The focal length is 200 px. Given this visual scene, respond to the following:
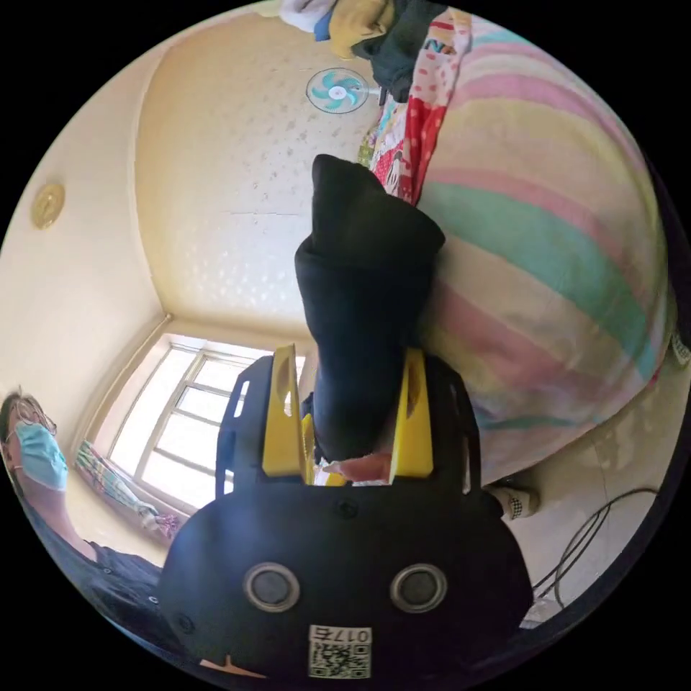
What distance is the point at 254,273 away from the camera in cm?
173.8

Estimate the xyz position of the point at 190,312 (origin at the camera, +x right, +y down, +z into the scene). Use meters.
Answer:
(-2.010, -0.518, 2.114)

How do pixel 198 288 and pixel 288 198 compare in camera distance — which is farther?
pixel 198 288

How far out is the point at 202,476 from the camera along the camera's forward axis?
1.283 metres

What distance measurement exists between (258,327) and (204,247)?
107.7cm

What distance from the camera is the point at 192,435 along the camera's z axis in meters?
1.496

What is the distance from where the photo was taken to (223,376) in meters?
2.027

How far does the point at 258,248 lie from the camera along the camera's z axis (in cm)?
155.4

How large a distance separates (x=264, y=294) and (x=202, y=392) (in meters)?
1.243

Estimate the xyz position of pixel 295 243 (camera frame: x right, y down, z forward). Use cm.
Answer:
(-43.5, -91.3, 152.2)

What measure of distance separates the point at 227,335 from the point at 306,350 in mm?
970

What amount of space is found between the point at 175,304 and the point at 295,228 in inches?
76.61

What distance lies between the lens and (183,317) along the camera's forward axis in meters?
2.180

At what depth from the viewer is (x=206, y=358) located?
6.987 feet

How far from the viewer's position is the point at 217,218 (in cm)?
132.8

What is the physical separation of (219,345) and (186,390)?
2.103 feet

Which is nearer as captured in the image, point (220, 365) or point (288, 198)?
point (288, 198)

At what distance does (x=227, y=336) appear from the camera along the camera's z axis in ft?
6.994

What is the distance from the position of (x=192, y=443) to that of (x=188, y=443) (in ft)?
0.137

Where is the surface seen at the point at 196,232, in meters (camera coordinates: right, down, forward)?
(-1.424, -1.142, 1.399)
